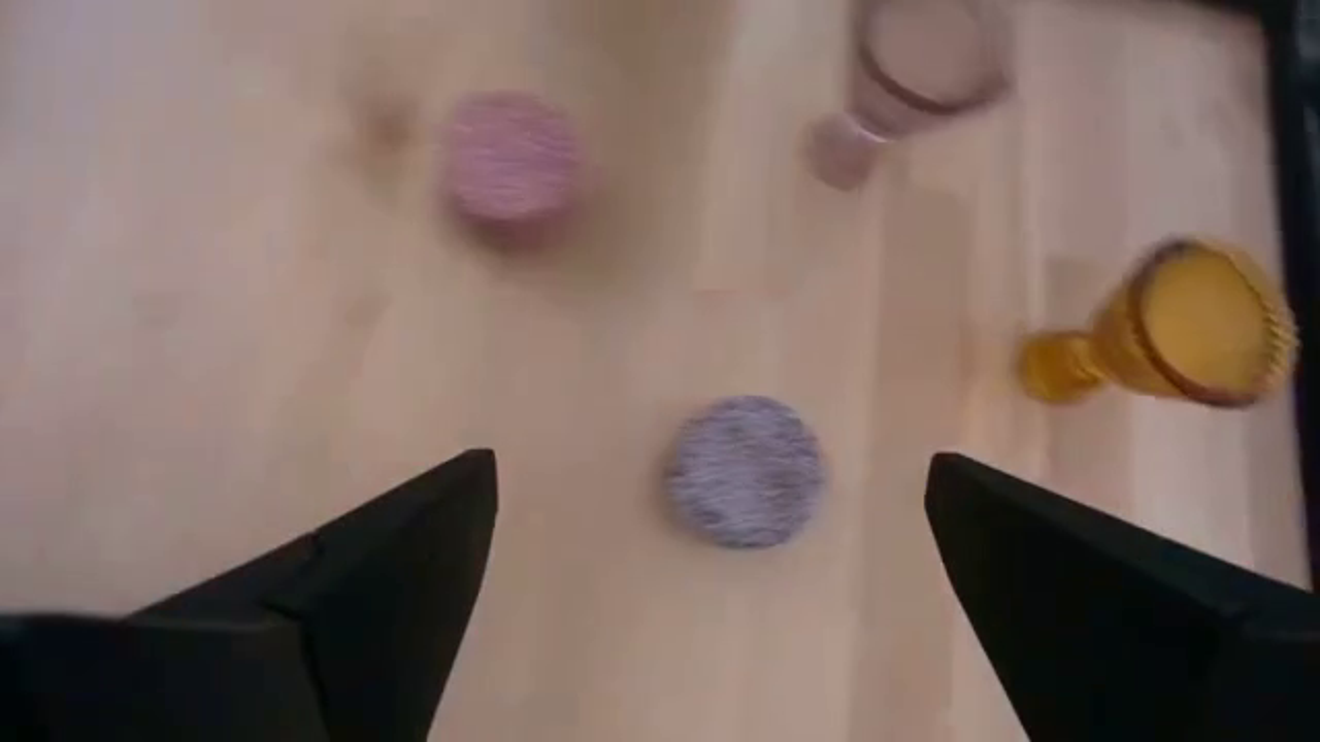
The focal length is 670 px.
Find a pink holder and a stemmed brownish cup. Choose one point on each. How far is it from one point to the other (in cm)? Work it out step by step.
Pink holder: pixel (512, 157), depth ≈ 28.3 cm
Stemmed brownish cup: pixel (920, 60), depth ≈ 26.9 cm
Gap across the image ≈ 17.1 cm
Depth gap = 28.3 - 26.9 = 1.4 cm
Total distance = √(gap across the image² + depth gap²) = √(17.1² + 1.4²) = 17.2 cm
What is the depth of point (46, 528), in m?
0.264
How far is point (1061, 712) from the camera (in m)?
0.077
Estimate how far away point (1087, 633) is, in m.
0.073
